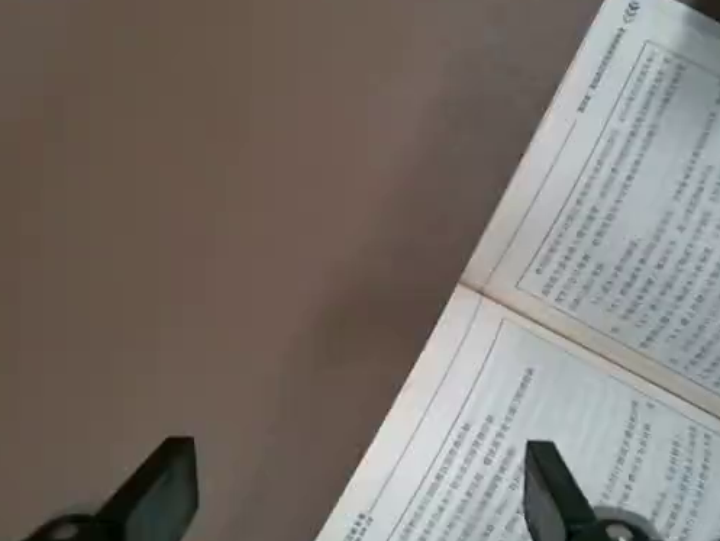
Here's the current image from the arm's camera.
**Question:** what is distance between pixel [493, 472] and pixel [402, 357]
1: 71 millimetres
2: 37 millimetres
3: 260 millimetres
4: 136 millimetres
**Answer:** 1

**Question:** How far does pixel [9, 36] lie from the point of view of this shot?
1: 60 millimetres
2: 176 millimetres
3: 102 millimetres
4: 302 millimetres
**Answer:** 4

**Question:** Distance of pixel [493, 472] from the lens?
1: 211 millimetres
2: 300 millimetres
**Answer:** 1

